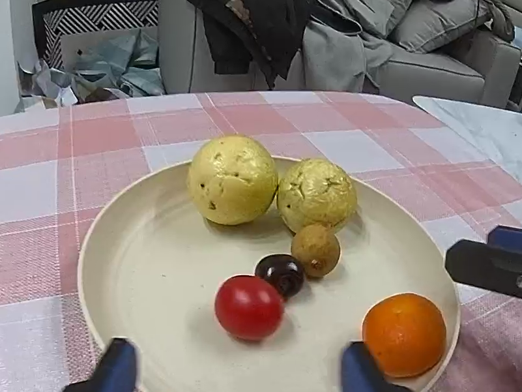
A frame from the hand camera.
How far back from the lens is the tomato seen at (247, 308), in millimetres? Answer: 170 millimetres
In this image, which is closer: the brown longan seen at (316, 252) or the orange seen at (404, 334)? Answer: The orange
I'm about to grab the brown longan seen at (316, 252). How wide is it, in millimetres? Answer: 25 millimetres
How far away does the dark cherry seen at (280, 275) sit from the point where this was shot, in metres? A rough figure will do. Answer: 0.19 metres
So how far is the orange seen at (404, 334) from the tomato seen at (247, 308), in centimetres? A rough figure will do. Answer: 7 centimetres
